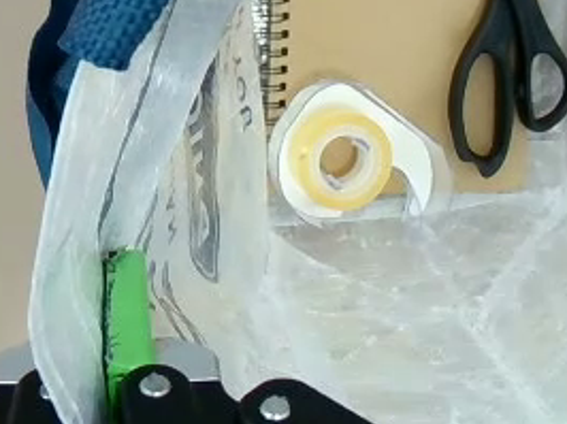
- the tape roll seen at (350,162) camera range: 36.6 centimeters.
- proximity winner point (24,408) vs point (22,30): Point (24,408).
- point (56,403) camera range: 10.5 centimeters.
- point (484,235) distance from lens: 38.6 centimeters.
- point (344,41) z-depth: 35.1 centimeters.
- estimated depth of point (523,99): 37.6 centimeters.
- point (504,9) distance from lens: 35.7 centimeters.
